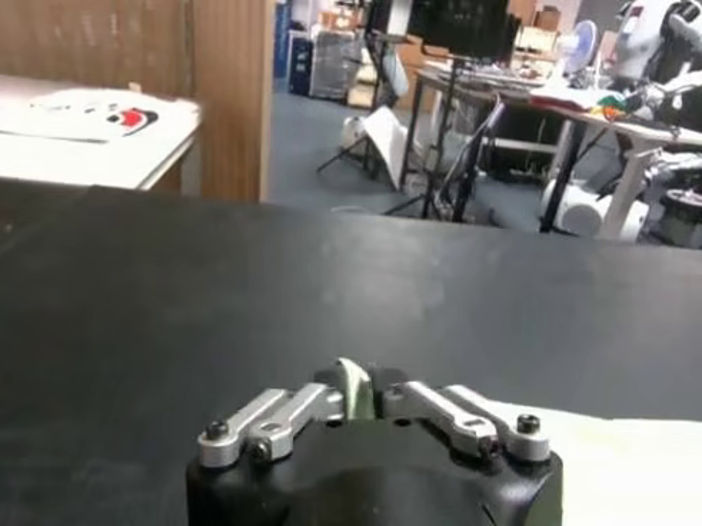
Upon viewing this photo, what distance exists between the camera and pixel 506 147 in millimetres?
3795

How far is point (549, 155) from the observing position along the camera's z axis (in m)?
3.817

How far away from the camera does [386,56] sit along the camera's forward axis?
11.151 feet

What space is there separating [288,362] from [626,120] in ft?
5.370

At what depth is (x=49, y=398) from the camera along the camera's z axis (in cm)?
22.8

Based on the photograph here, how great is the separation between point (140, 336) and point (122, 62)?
107.7 cm

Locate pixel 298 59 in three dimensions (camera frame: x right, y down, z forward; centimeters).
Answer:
(-69.8, -267.3, 614.8)

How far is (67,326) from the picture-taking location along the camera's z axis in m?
0.279

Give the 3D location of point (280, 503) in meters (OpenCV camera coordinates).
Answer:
(-0.021, 0.070, 0.136)

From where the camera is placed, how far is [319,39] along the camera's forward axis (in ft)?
18.642

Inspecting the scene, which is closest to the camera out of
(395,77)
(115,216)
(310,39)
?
(115,216)

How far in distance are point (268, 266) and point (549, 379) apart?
8.71 inches

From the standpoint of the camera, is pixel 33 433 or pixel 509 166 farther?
pixel 509 166

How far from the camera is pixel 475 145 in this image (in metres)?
2.112

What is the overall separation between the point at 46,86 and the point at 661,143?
160.3cm

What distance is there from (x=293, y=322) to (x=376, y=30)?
2.817 m

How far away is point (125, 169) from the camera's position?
56.3cm

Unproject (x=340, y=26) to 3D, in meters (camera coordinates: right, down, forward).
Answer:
(-0.129, -2.973, 5.894)

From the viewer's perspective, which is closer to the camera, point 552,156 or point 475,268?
point 475,268

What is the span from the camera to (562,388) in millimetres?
299

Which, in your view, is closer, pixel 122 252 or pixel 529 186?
pixel 122 252

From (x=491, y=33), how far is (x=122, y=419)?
6.833 feet

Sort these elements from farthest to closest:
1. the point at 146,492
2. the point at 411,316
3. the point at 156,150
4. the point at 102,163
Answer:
the point at 156,150 → the point at 102,163 → the point at 411,316 → the point at 146,492
